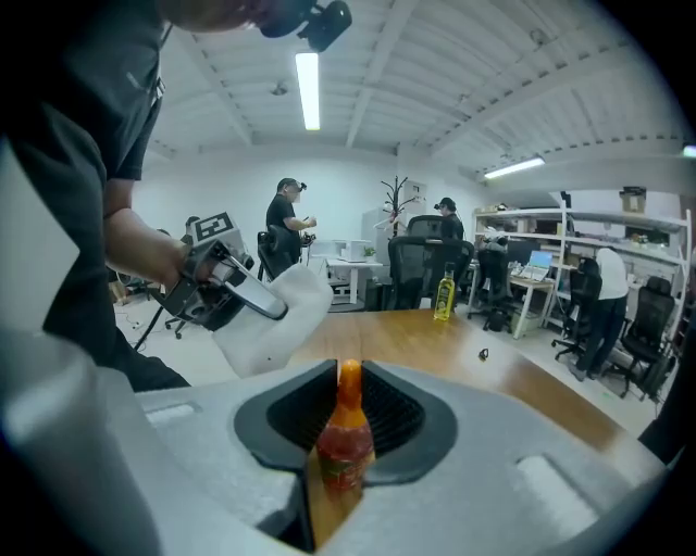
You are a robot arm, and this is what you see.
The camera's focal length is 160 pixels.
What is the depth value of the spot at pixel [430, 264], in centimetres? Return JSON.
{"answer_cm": 92.5}
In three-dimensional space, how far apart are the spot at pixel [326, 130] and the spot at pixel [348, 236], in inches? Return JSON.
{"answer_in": 75.8}
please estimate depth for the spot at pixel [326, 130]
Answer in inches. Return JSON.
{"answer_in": 88.1}
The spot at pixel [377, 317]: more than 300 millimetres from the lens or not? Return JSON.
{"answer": true}
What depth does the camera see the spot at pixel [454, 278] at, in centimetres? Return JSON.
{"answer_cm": 91.0}
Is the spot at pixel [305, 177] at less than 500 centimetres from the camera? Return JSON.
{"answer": true}
